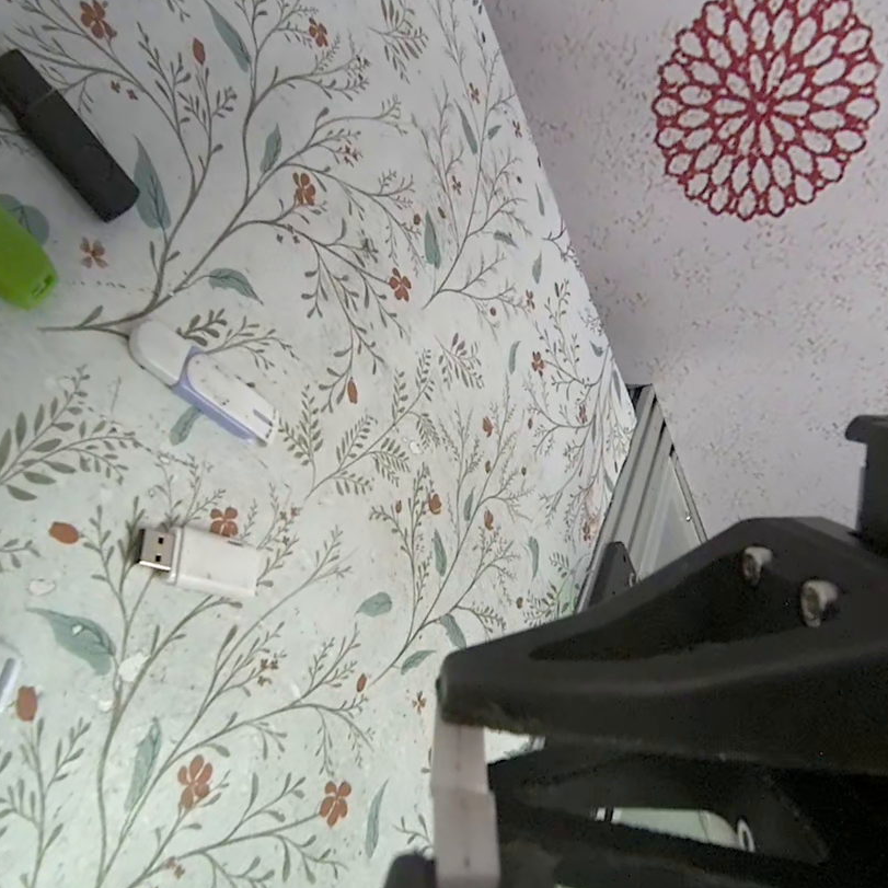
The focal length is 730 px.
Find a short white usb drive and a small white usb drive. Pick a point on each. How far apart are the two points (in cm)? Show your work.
Short white usb drive: at (197, 558), depth: about 26.2 cm
Small white usb drive: at (189, 372), depth: about 26.7 cm
Offset in the image plane: about 6.3 cm
Depth offset = 26.7 - 26.2 = 0.5 cm
Straight-line distance = sqrt(offset in the image plane^2 + depth offset^2) = sqrt(6.3^2 + 0.5^2) = 6.3 cm
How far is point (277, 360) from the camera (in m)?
0.311
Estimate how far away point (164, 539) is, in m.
0.251
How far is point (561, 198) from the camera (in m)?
0.706
